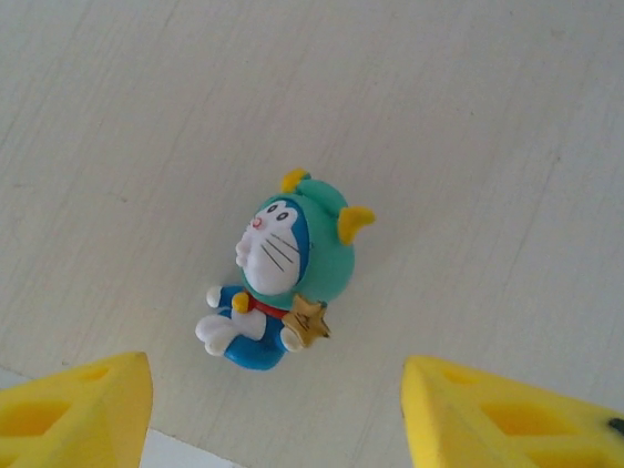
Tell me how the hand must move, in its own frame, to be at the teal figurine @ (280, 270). Right: 0.1 cm, then up: 1.3 cm, then forward: 2.0 cm
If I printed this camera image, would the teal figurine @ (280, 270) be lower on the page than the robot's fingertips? No
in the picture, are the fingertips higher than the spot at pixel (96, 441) Yes
